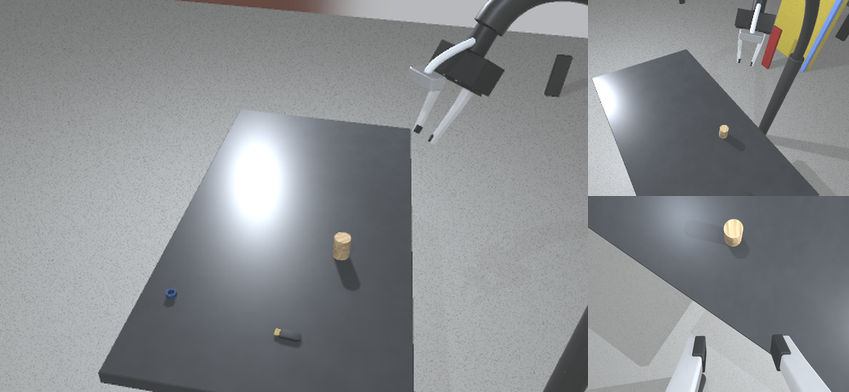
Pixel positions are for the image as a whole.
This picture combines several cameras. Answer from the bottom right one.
From the cylinder @ [733, 232] to the spot at [646, 367] it is 130 centimeters.
Measured from the camera, the spot at [665, 263] is 38 centimeters away.
From where the picture was taken, the spot at [594, 377] is about 134 centimeters away.
Measured from the camera, the closer of the cylinder @ [733, 232] and the spot at [590, 310] is the cylinder @ [733, 232].
The segment joining the spot at [594, 377] and the spot at [665, 263] has a length of 141 centimeters.
Relative to the spot at [812, 232], the spot at [646, 367] is further back by 95 centimeters.
The camera sees the spot at [787, 245] at a depth of 36 centimeters.
